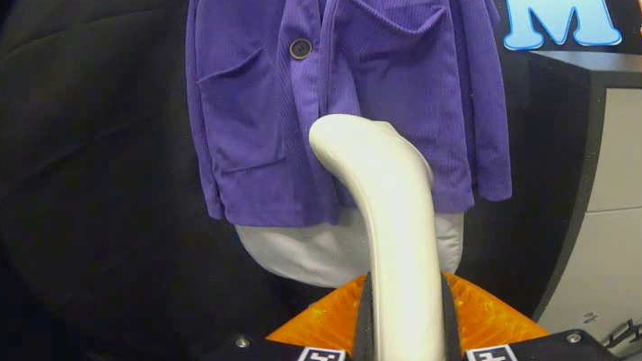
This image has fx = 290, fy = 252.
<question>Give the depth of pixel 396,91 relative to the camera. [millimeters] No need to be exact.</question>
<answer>243</answer>
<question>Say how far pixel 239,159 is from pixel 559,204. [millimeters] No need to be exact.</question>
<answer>388</answer>
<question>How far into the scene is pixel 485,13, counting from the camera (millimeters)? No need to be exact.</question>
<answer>202</answer>
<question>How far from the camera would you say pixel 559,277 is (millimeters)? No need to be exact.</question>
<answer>262</answer>
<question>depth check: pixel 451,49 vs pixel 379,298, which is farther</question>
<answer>pixel 451,49</answer>
